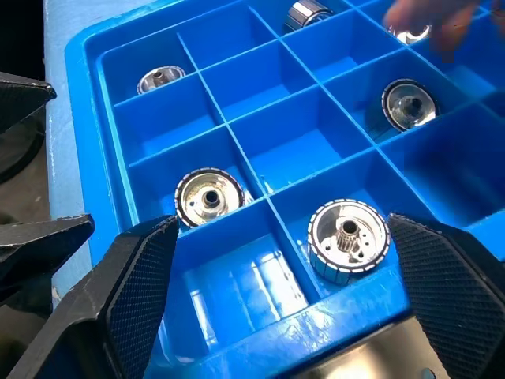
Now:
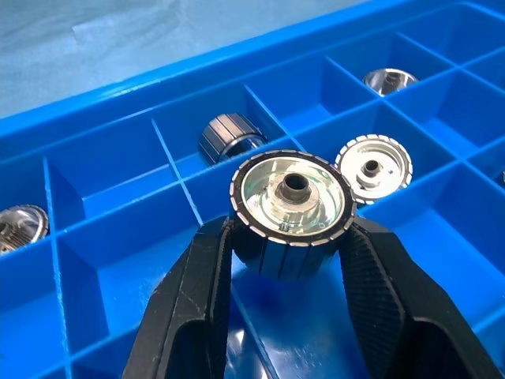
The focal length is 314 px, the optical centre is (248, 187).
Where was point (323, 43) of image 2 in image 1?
out of view
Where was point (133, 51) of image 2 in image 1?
out of view
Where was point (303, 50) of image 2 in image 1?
out of view
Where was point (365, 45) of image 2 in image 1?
out of view
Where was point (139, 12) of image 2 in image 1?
out of view
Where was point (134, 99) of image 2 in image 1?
out of view
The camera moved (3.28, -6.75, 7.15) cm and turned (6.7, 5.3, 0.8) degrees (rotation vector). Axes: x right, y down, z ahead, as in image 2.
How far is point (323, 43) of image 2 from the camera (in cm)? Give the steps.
In image 1: out of view, so can't triangulate
Depth ≈ 17.0 cm
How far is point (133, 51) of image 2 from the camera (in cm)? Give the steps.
In image 1: out of view, so can't triangulate
Depth ≈ 30.5 cm
